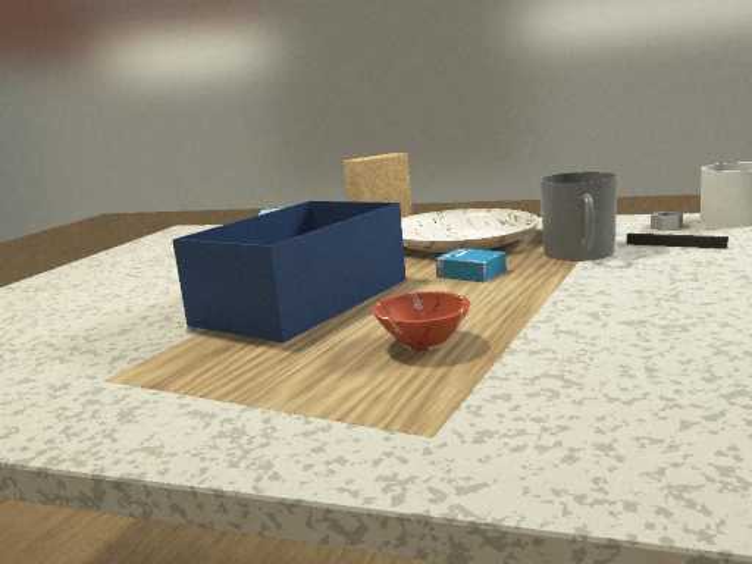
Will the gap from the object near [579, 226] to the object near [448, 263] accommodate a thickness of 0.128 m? No.
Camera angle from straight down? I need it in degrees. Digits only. 74
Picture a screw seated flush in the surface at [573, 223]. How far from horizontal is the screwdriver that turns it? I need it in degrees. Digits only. 2
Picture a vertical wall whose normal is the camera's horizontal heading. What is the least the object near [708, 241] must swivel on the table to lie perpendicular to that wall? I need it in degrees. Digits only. 56
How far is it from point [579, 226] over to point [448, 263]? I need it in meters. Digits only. 0.170
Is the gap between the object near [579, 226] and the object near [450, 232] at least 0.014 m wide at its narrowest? Yes.
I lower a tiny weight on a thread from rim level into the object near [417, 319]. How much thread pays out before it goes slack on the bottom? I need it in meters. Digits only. 0.032
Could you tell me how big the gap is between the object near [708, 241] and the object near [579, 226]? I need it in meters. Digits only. 0.029
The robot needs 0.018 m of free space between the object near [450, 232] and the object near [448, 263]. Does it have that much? Yes.
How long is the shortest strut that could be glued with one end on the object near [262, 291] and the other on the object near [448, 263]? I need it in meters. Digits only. 0.038
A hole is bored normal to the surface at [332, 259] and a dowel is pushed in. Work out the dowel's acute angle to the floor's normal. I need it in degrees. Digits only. 90
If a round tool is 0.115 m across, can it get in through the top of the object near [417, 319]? No.
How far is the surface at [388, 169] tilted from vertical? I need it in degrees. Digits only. 0
